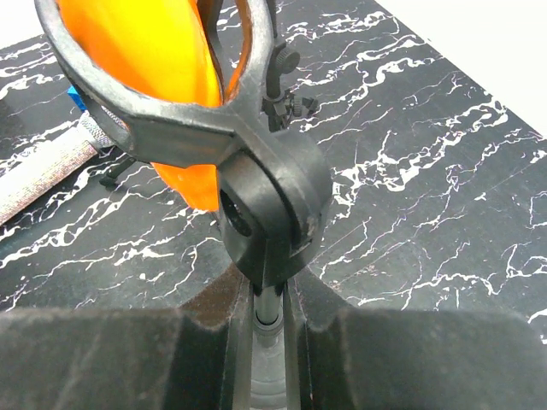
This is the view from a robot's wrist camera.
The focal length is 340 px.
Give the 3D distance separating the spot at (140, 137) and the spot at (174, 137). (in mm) 8 mm
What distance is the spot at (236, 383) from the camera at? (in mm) 65 mm
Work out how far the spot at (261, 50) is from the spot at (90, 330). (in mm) 69 mm
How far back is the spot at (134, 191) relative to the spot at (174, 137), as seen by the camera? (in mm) 338 mm
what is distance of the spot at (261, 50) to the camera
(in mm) 79 mm
